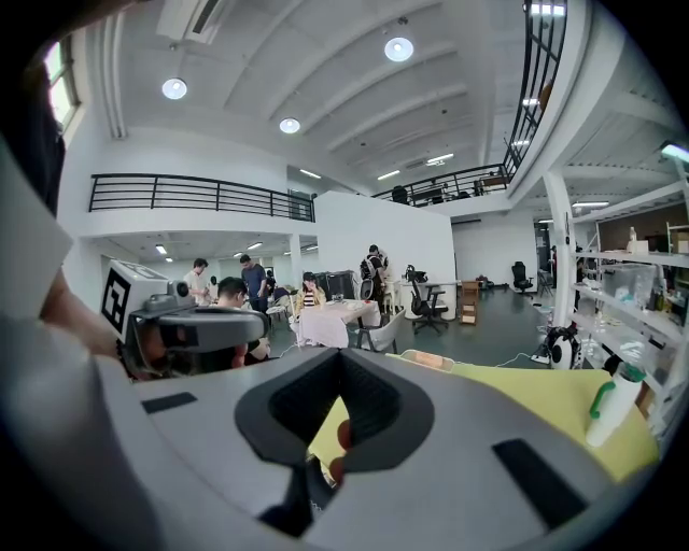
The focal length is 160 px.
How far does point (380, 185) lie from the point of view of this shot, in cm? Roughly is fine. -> Its depth is about 843 cm.
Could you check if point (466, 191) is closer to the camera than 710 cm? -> yes
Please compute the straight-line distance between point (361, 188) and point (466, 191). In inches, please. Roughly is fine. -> ~200 in
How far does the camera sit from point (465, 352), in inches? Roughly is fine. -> Depth: 66 in.
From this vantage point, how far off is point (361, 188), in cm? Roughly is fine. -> 793 cm.
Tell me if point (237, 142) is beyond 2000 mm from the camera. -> yes
